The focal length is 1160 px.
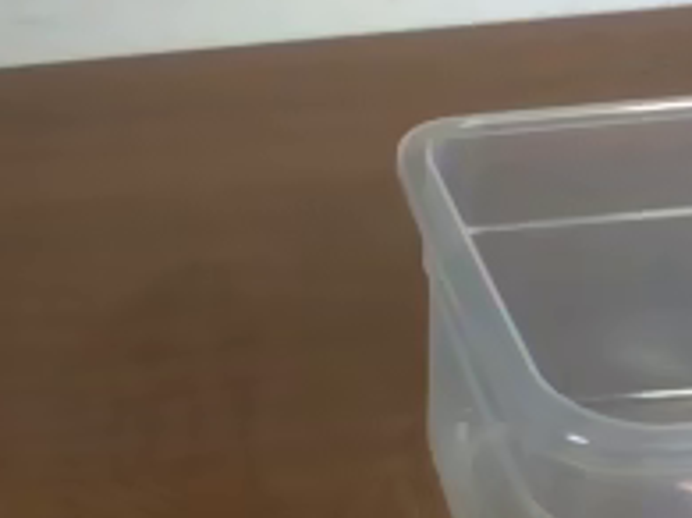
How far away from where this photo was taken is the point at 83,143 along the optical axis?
528mm

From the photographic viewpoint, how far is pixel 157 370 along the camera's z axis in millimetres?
389

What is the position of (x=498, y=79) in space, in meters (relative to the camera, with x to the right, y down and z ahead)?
(0.070, -0.087, 0.587)

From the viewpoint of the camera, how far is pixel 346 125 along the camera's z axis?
1.779 feet

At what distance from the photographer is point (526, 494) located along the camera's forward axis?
0.773ft

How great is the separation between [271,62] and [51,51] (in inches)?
4.69

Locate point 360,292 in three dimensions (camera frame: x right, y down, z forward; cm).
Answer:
(0.3, 1.2, 43.1)

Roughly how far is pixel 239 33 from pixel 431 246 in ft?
1.206

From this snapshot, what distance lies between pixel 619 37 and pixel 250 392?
13.21 inches

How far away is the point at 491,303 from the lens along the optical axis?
10.12 inches

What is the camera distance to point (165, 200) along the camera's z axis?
484mm

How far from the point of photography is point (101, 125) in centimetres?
54.2

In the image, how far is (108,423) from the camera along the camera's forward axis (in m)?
0.365

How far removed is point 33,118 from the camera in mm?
550

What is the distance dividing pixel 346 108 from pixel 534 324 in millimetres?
236

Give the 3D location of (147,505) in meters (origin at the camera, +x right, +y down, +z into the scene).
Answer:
(-0.059, 0.072, 0.336)
